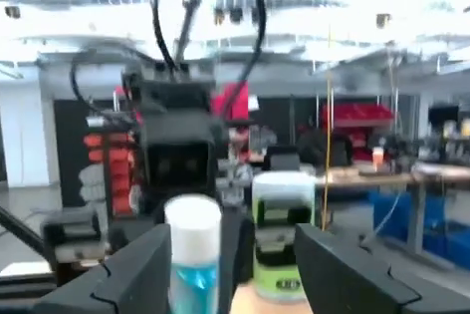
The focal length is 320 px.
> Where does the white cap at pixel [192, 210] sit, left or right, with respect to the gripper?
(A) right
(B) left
B
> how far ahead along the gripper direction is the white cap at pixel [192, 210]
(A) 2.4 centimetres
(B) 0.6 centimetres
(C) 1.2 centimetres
A
